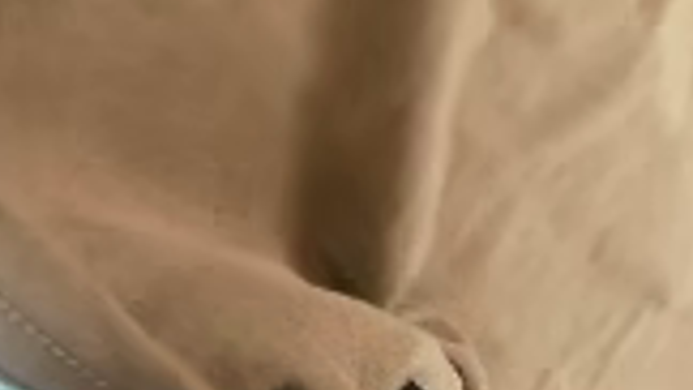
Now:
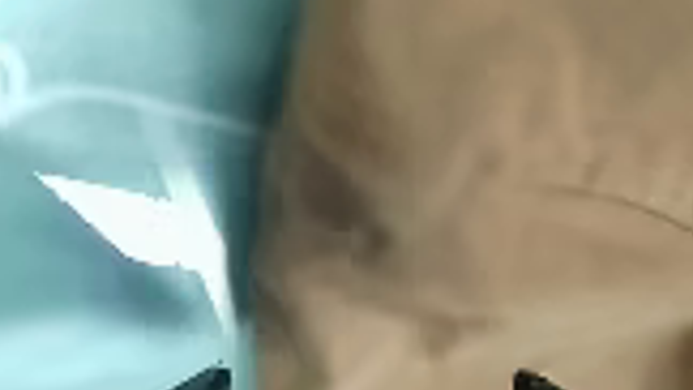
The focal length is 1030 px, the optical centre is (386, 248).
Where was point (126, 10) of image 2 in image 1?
out of view
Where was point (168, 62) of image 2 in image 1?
out of view
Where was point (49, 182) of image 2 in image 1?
out of view
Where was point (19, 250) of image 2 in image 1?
out of view
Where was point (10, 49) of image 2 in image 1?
out of view
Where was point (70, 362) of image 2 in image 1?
out of view
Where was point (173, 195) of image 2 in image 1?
out of view
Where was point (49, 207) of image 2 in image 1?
out of view
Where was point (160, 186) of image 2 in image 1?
out of view
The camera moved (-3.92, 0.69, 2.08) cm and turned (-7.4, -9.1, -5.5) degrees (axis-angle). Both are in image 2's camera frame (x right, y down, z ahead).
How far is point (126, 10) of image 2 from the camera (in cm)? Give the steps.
Same point in image 1: out of view, so can't triangulate
Depth by eye ≈ 12.5 cm
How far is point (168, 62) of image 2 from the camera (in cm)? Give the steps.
Same point in image 1: out of view, so can't triangulate
Depth by eye ≈ 13.4 cm
